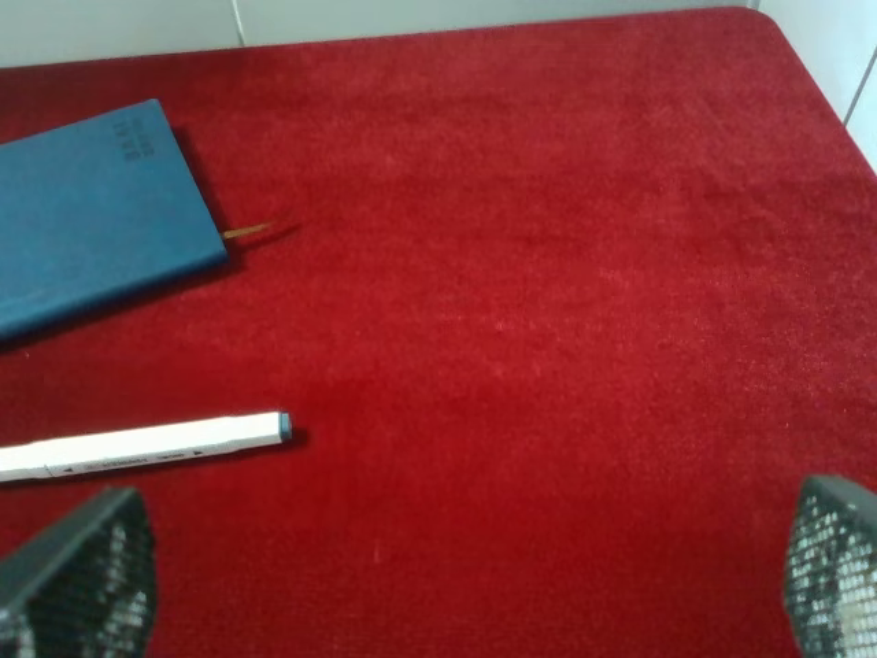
| end effector lateral offset to the notebook (meters) | 0.203 to the left |
| gap fingertips the pen (meters) | 0.331 |
| forward gap from the fingertips along the gripper's pointing direction to the notebook (meters) | 0.394 |
